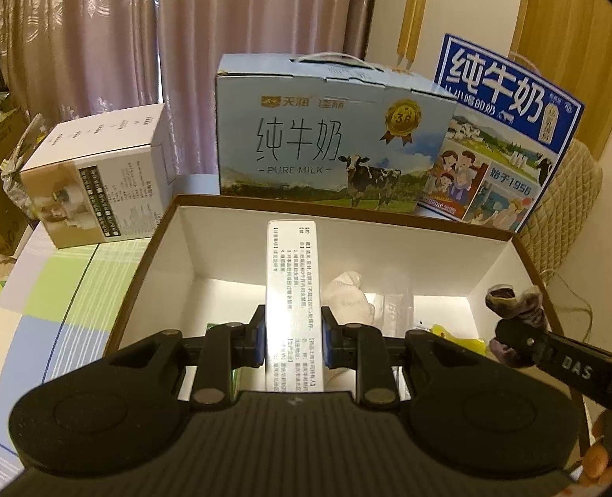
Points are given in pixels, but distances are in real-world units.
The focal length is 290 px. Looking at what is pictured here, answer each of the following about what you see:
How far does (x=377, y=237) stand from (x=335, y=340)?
0.564ft

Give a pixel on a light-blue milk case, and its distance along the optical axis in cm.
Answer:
(335,141), 30.3 cm

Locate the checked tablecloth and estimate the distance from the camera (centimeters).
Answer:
(68, 298), 25.9 centimeters

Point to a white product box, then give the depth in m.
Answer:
(95, 181), 0.255 m

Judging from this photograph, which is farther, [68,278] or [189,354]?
[68,278]

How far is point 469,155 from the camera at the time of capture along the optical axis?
37.0 centimetres

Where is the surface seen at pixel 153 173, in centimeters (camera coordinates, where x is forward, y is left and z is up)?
(27.7, 16.3, 8.0)

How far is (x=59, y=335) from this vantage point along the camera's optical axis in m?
0.228

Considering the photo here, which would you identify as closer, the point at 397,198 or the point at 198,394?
the point at 198,394

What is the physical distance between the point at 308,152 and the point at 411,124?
12.6 centimetres

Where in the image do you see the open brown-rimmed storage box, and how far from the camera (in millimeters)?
(342, 216), 247 millimeters

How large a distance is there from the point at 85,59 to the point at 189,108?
55.8 cm

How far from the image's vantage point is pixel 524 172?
338 mm

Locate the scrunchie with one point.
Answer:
(515, 306)

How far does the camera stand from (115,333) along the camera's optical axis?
14.2 cm

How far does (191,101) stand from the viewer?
106.0 centimetres

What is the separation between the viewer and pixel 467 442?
4.2 centimetres

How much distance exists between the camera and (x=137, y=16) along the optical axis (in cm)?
69.9

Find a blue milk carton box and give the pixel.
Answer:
[507,137]

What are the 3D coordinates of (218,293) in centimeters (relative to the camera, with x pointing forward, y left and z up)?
(30.2, 9.3, -4.8)

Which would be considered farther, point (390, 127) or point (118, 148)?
point (390, 127)

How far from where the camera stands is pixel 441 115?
0.297m

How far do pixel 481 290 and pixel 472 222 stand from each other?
6.54 inches
